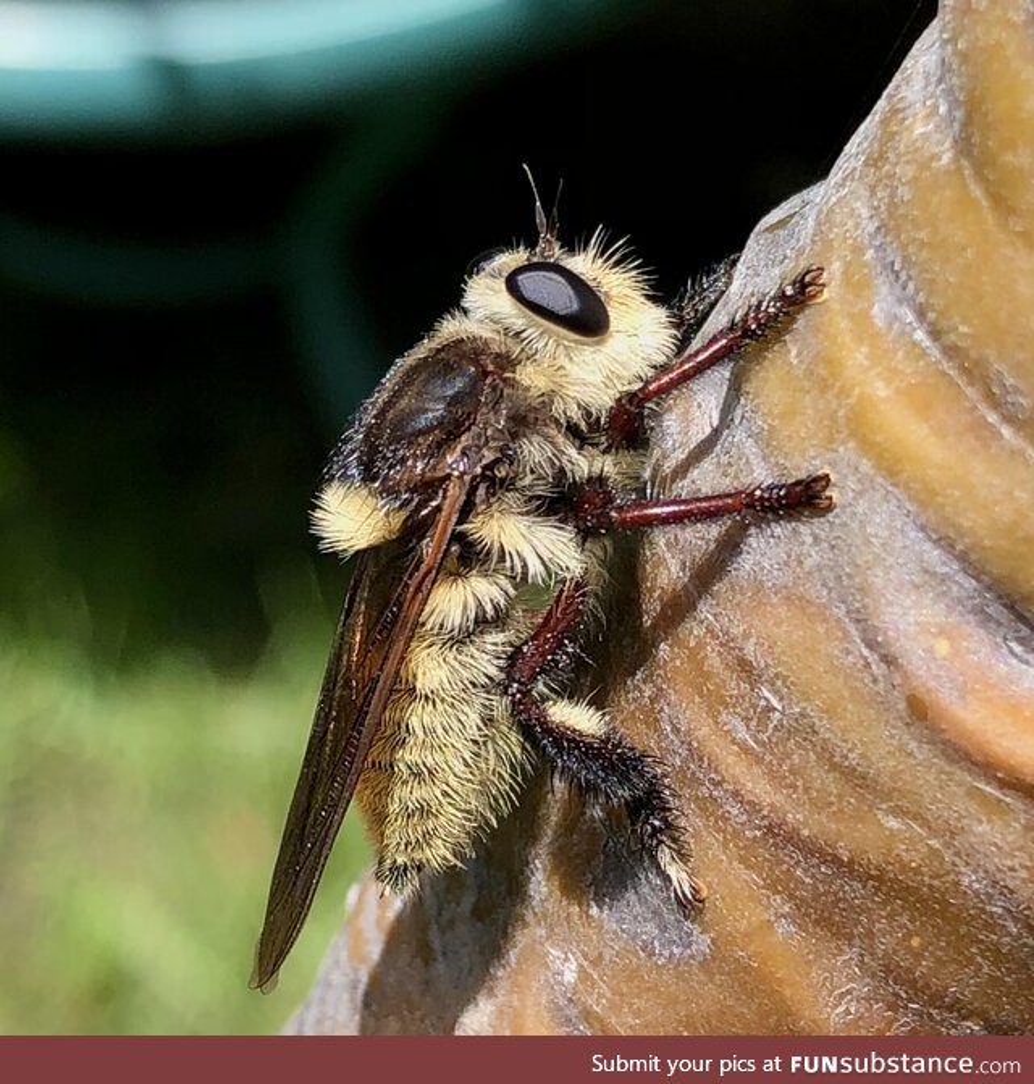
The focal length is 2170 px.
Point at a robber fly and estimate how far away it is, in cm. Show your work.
Position in the image: (498, 564)
Edges: (265, 984), (614, 254)
Span in the image = sqrt((614 - 265)**2 + (984 - 254)**2) = 809 px
Actual span ~ 2.5 cm
Depth = focal length * actual span / span in the image = 2170 * 2.5 / 809 = 6.7 cm
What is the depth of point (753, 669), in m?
0.055
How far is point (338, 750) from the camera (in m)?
0.068
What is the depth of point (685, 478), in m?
0.059
